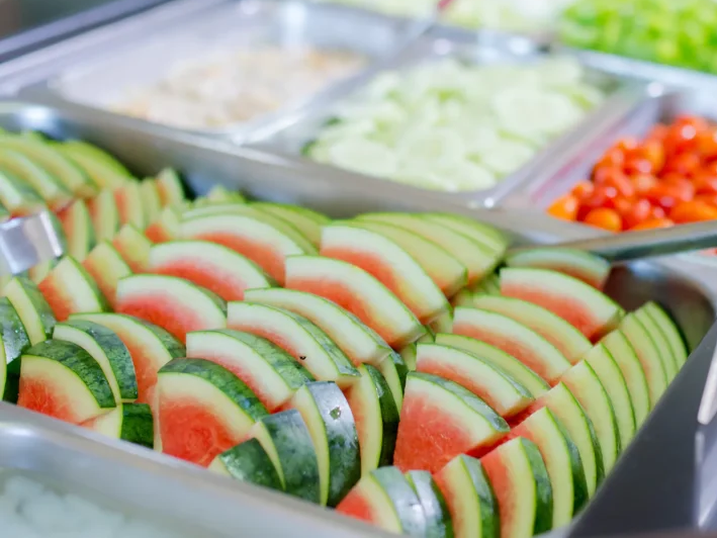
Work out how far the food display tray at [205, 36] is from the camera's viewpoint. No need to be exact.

122 cm or so.

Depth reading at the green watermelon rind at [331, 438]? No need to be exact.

It's 76 cm away.

